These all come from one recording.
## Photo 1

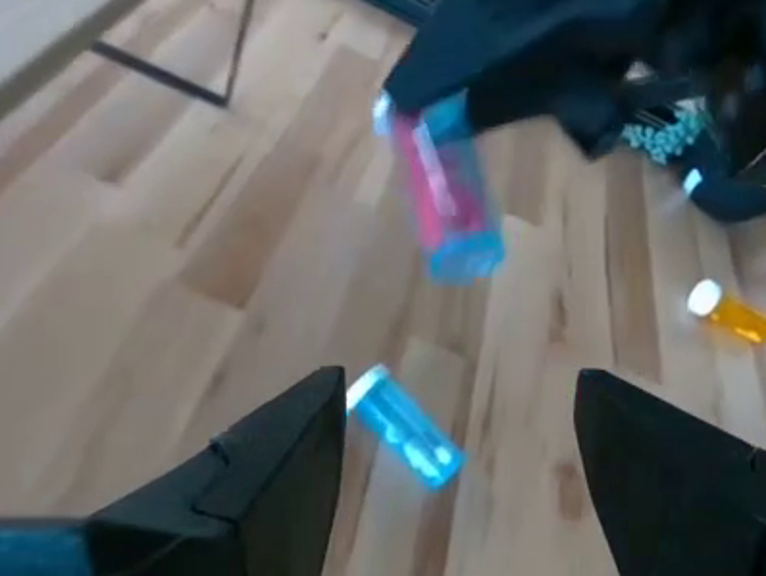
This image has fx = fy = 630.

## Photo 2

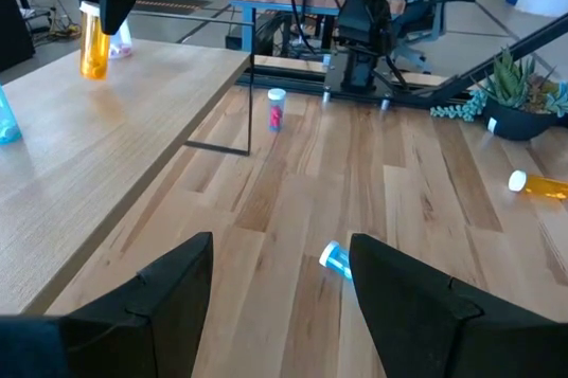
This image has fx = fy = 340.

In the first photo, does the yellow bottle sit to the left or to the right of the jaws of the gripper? right
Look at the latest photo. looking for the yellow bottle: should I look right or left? left
